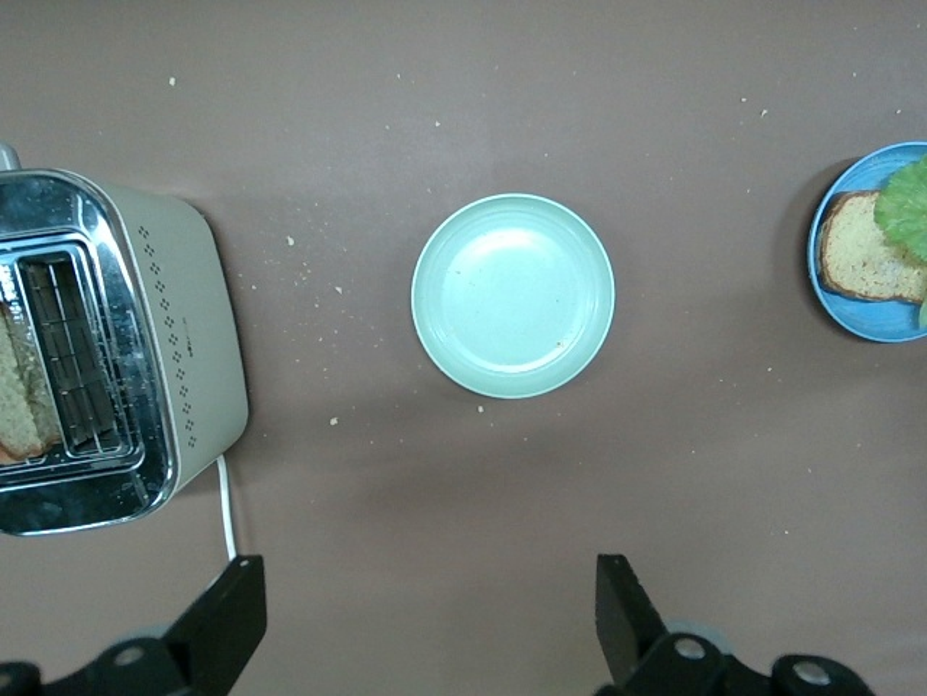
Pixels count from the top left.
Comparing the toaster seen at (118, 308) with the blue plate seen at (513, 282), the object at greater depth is the blue plate.
